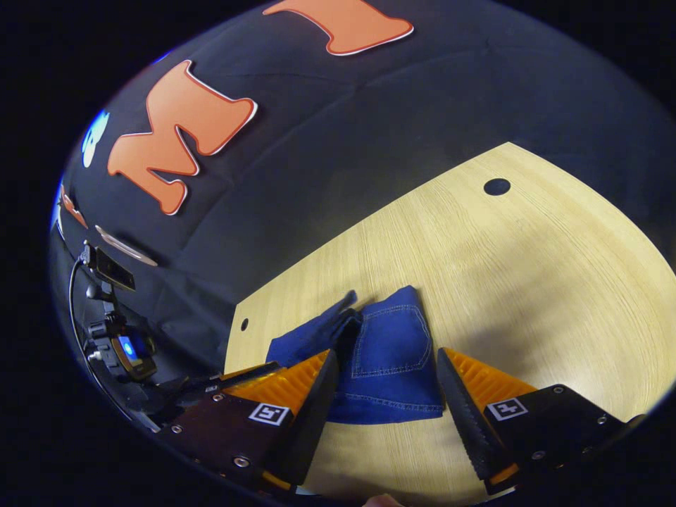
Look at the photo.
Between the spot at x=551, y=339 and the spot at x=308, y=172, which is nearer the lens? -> the spot at x=551, y=339
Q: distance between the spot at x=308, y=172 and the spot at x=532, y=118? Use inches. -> about 22.0 inches
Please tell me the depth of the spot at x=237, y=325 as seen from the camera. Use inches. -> about 31.0 inches
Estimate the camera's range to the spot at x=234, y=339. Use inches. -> about 29.5 inches
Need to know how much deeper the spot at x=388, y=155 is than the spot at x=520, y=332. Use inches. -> about 9.5 inches
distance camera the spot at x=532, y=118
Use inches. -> about 10.9 inches
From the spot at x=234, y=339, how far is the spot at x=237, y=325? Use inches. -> about 2.5 inches
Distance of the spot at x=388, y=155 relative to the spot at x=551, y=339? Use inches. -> about 18.0 inches
